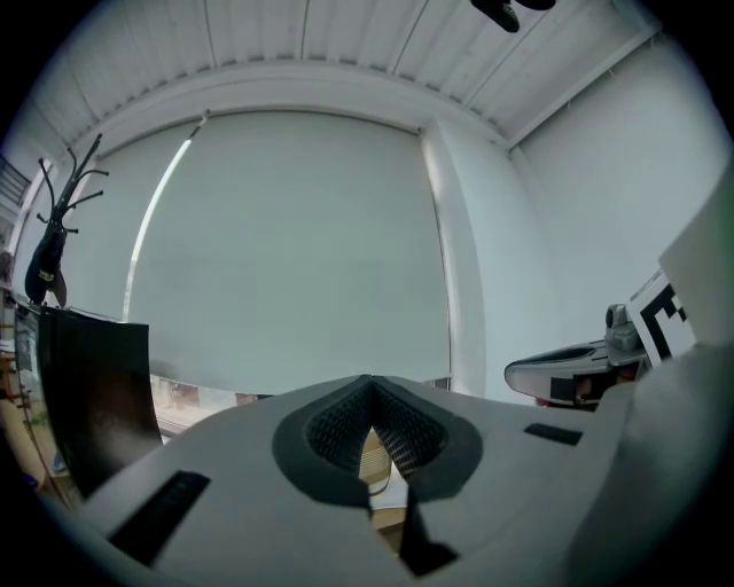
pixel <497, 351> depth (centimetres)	64.7
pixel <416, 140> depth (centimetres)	108.6
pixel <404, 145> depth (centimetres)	102.4
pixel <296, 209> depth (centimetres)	71.5
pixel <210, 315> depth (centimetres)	53.9
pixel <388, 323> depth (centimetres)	74.2
